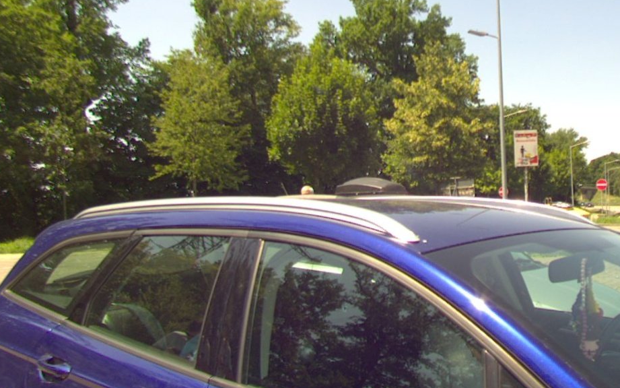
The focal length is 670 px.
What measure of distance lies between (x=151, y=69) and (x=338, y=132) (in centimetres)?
1660

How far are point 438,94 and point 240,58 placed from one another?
2765cm

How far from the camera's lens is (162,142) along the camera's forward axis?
33.8 metres

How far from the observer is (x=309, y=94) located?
35.2 m

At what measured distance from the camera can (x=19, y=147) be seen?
102 feet

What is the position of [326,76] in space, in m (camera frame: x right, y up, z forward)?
(1.02, 6.32, 37.34)

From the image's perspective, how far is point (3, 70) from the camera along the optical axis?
3084cm

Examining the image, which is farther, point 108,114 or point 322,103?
point 108,114

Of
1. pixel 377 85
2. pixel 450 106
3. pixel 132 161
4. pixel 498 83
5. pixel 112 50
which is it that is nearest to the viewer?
pixel 450 106

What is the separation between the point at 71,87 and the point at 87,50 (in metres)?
8.52

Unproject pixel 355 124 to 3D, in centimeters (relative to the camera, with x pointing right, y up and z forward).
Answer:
(252, 358, 3550)

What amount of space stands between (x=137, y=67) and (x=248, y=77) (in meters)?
6.94

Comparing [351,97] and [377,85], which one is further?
[377,85]

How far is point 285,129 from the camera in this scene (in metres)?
35.1

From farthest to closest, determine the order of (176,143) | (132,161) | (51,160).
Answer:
(132,161)
(176,143)
(51,160)

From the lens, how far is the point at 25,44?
33547 millimetres

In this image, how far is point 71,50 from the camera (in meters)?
33.6

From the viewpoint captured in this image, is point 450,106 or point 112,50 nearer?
point 450,106

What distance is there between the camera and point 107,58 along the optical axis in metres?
38.7

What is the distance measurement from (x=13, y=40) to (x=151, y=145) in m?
10.0

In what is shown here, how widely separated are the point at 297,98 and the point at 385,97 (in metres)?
33.8

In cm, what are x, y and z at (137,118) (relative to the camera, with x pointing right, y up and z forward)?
(-1053, 456, 4385)

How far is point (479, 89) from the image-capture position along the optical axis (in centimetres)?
2342
